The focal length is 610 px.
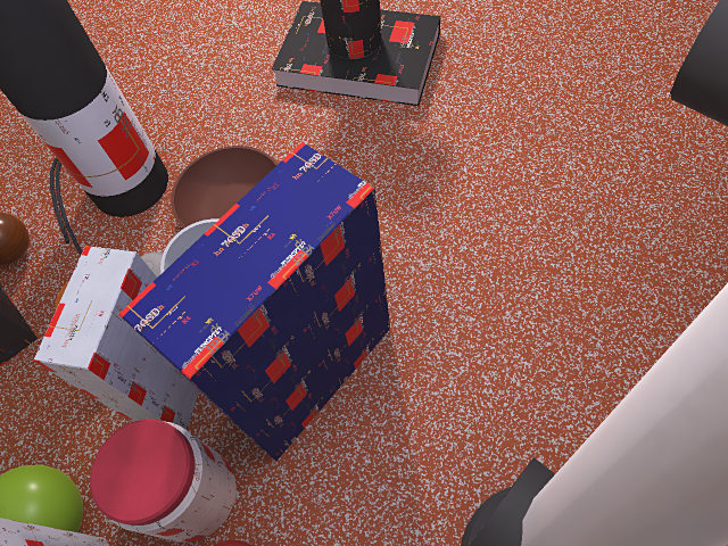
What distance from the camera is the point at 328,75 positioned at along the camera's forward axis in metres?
0.711

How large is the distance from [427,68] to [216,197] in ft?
0.968

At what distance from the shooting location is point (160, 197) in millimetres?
681

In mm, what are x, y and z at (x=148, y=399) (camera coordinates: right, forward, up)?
(-168, 474, -99)

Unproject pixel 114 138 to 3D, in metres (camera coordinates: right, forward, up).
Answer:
(-0.240, 0.584, 0.129)

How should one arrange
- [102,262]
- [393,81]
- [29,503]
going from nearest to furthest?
[102,262], [29,503], [393,81]

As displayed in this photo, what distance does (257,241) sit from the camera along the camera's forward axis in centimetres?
37.0

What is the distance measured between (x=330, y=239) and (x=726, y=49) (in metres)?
0.224

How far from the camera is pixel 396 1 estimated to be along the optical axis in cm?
80.3

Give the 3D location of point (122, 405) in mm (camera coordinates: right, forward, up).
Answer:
(-189, 476, -104)

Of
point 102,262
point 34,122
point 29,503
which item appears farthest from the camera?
point 34,122

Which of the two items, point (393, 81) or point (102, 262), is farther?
point (393, 81)

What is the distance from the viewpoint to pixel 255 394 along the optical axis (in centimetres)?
41.5

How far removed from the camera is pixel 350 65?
0.716 m

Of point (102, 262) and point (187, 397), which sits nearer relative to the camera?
point (102, 262)

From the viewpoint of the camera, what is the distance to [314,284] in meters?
0.392

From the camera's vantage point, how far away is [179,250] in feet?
1.784

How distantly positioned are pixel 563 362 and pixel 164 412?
353 mm

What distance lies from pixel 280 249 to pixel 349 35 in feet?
1.340

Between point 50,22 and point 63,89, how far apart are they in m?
0.057

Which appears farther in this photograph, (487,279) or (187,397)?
(487,279)

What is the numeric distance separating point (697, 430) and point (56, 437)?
0.543 meters

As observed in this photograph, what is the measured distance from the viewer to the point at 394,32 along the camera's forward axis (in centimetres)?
73.6
